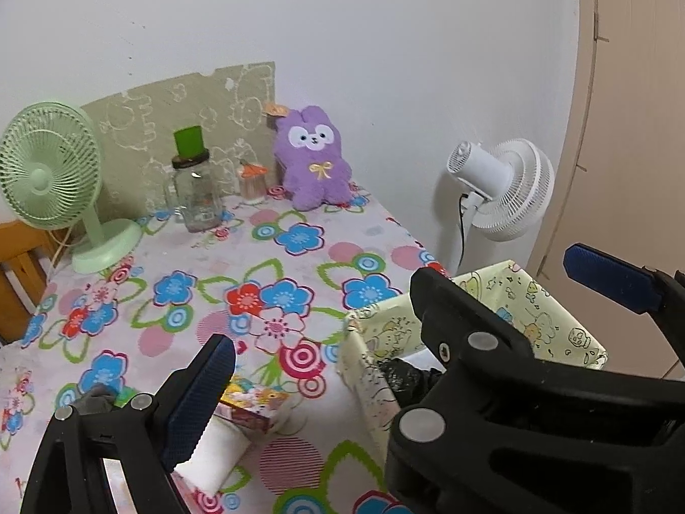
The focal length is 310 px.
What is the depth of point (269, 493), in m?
0.20
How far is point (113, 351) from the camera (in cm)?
30.3
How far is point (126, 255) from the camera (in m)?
0.47
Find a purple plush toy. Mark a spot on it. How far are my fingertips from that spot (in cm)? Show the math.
Where the fingertips would meet: at (349, 333), depth ≈ 13.1 cm
Purple plush toy: at (308, 141), depth ≈ 56.9 cm
Ahead = object depth - fingertip depth = 56.9 - 13.1 = 43.8 cm
Right of the fingertips ≈ -7.9 cm
Down from the fingertips ≈ -24.7 cm
Distance = sqrt(ahead^2 + right^2 + down^2) = sqrt(43.8^2 + (-7.9)^2 + (-24.7)^2) = 50.9 cm
